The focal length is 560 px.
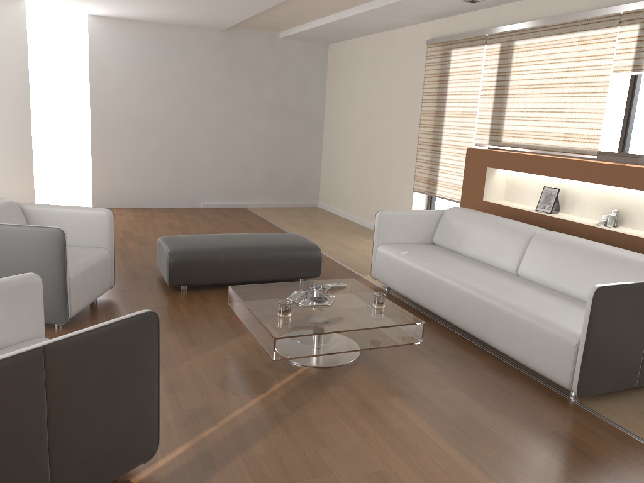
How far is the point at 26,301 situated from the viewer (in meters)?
2.37

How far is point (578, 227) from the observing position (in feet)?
14.1

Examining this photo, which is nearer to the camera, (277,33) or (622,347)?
(622,347)

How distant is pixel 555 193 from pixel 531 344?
1942 mm

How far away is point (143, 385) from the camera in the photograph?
2.07 meters

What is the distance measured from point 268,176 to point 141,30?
2669 mm

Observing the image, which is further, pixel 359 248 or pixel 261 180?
pixel 261 180

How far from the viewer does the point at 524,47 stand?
15.9ft

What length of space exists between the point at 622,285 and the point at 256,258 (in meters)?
2.64

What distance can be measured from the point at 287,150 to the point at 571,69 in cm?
492

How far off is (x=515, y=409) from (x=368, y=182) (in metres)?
4.95

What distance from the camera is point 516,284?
3.77 meters

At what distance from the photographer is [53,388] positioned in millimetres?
1742

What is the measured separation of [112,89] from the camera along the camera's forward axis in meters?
7.45

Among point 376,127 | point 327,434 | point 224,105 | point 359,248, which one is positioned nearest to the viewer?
point 327,434

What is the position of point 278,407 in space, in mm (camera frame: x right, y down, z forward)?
(-213, 810, 2716)

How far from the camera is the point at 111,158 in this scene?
7630mm

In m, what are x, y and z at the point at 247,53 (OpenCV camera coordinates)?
(-1.08, -2.72, 8.06)

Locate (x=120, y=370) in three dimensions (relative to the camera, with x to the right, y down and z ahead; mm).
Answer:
(-708, 452, 1959)

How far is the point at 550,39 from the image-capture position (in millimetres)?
4583

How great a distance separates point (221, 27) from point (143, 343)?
6.46 metres

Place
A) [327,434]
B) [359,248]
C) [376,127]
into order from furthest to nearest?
[376,127]
[359,248]
[327,434]

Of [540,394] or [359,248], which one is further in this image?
[359,248]
